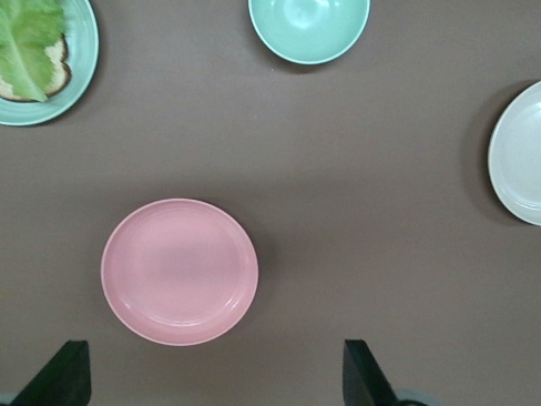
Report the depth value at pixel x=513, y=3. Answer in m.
0.54 m

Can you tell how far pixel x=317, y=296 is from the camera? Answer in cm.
60 cm

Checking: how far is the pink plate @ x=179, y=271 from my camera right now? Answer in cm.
57 cm

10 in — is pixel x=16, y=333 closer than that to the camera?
Nope

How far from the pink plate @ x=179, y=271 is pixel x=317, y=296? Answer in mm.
191 mm

